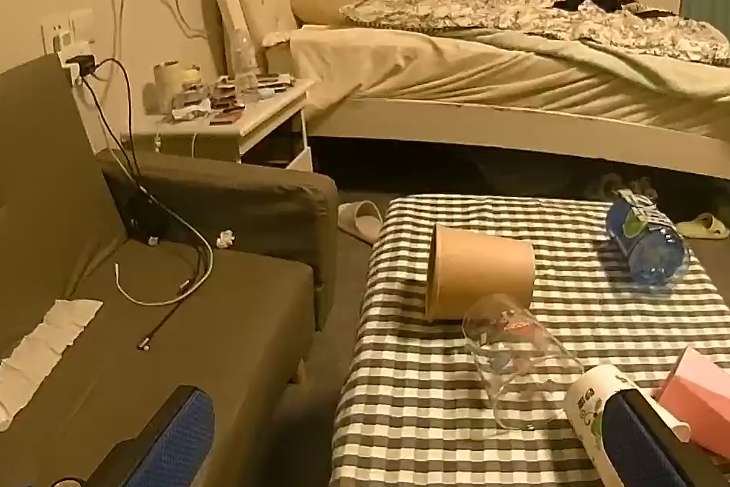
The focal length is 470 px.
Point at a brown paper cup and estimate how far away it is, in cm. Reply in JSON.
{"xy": [469, 266], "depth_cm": 39.3}
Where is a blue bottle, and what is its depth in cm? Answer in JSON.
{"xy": [648, 238], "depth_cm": 45.3}
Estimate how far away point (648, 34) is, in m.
1.364
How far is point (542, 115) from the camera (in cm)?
140.5
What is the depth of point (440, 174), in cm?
184.8
